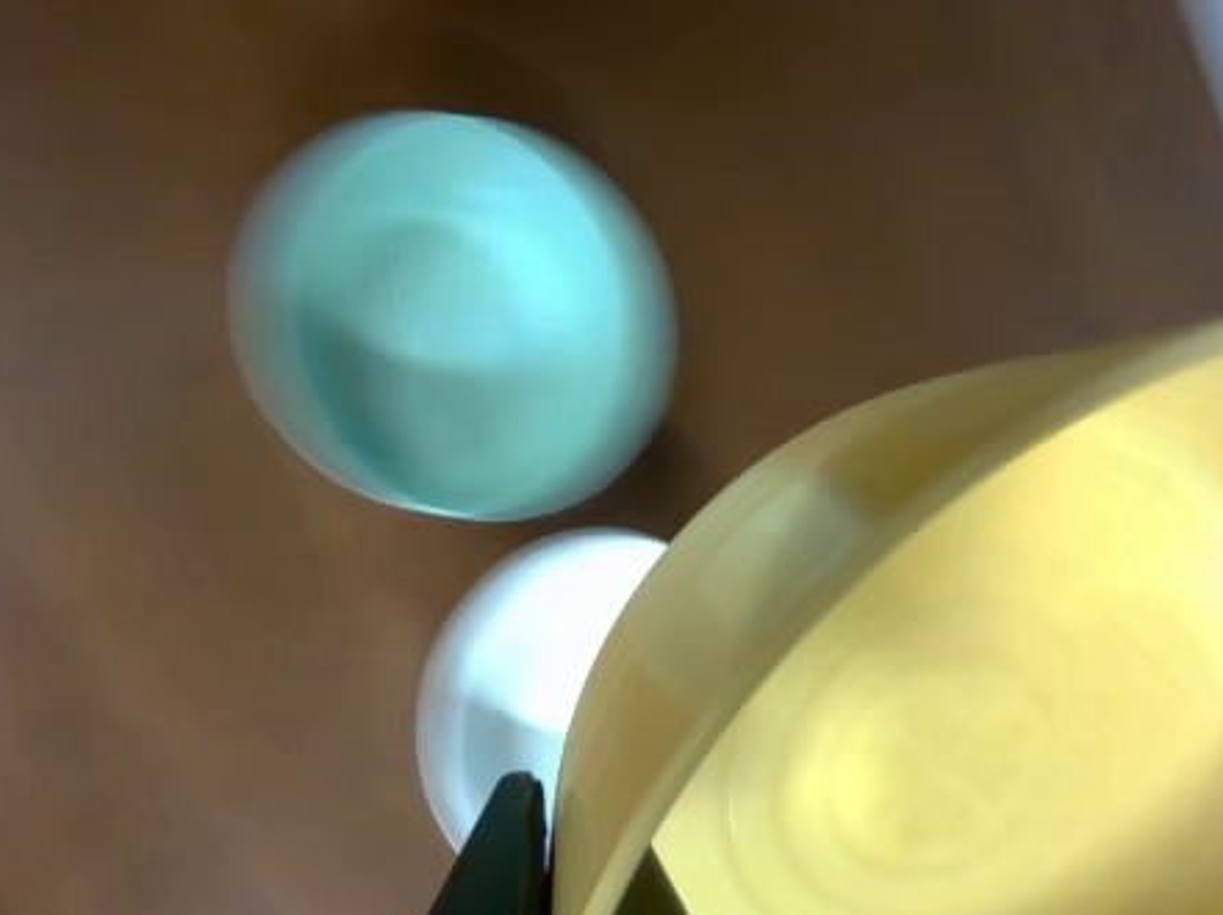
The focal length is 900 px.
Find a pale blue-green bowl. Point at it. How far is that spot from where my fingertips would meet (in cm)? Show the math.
Where the fingertips would meet: at (558, 820), depth ≈ 9.5 cm
Pale blue-green bowl: at (456, 314), depth ≈ 31.6 cm
Forward = object depth - fingertip depth = 31.6 - 9.5 = 22.1 cm
Right of the fingertips ≈ -3.8 cm
Down from the fingertips ≈ -9.9 cm
Straight-line distance = sqrt(forward^2 + right^2 + down^2) = sqrt(22.1^2 + (-3.8)^2 + (-9.9)^2) = 24.5 cm
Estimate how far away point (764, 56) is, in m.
0.373
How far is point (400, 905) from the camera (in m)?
0.302
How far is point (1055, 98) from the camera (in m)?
0.436
